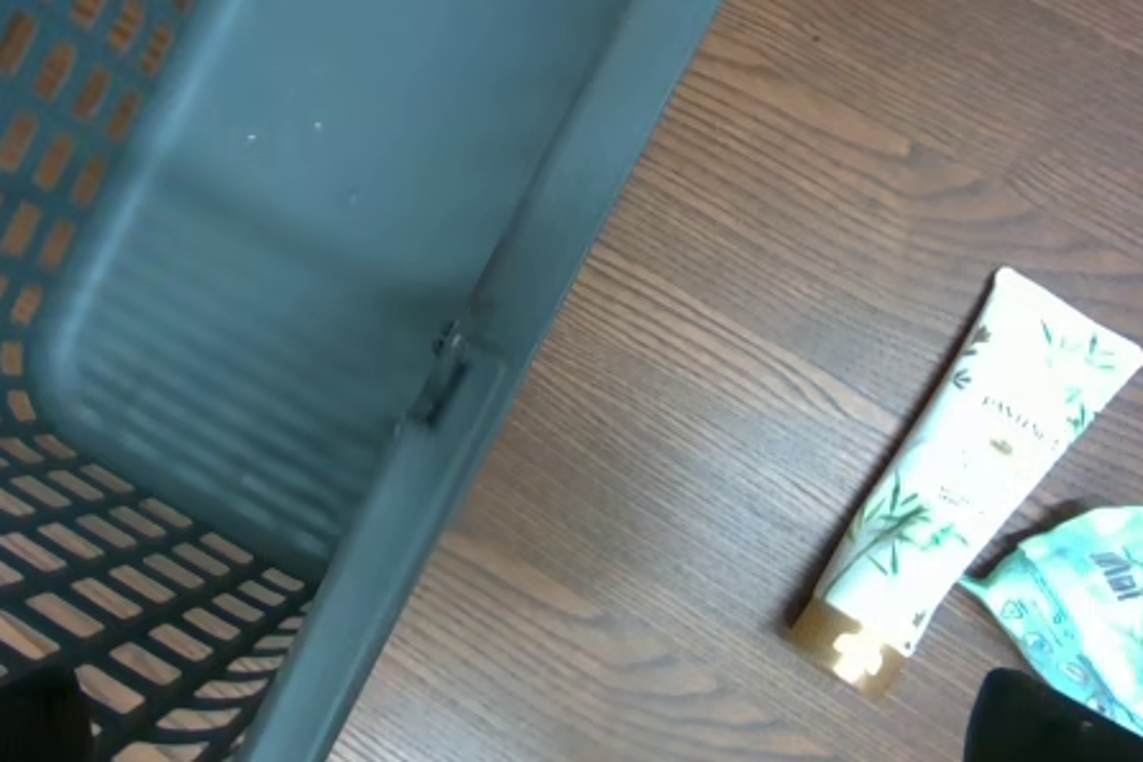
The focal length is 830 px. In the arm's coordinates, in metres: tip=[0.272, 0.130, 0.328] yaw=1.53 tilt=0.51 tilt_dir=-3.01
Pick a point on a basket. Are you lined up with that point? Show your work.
Basket: pixel (149, 213)
Spot straight below the gripper: (575, 520)
Offset right in the picture ≈ -0.240 m
Offset up in the picture ≈ 0.166 m
Picture right, in the arm's axes = (cos(yaw), sin(yaw)) = (cos(1.53), sin(1.53)) = (0.041, 0.999)
Picture up, in the arm's axes = (-sin(yaw), cos(yaw)) = (-0.999, 0.041)
Move = offset right × picture right + offset up × picture up = -0.240 × (0.041, 0.999) + 0.166 × (-0.999, 0.041) = (-0.176, -0.233) m
Target = tip + move = (0.272, 0.130) + (-0.176, -0.233) = (0.096, -0.103) m
Length of the move = √((-0.176)² + (-0.233)²) = 0.292 m
Lined up (within 0.02 m)? 0.292 ≥ 0.02, so no
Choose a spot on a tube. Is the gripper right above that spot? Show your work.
Tube: pixel (1041, 366)
Spot straight below the gripper: (575, 520)
Offset right in the picture ≈ 0.221 m
Offset up in the picture ≈ 0.078 m
Picture right, in the arm's axes = (cos(yaw), sin(yaw)) = (cos(1.53), sin(1.53)) = (0.041, 0.999)
Picture up, in the arm's axes = (-sin(yaw), cos(yaw)) = (-0.999, 0.041)
Move = offset right × picture right + offset up × picture up = 0.221 × (0.041, 0.999) + 0.078 × (-0.999, 0.041) = (-0.069, 0.224) m
Target = tip + move = (0.272, 0.130) + (-0.069, 0.224) = (0.203, 0.354) m
Length of the move = √((-0.069)² + 0.224²) = 0.234 m
Lined up (within 0.02 m)? 0.234 ≥ 0.02, so no
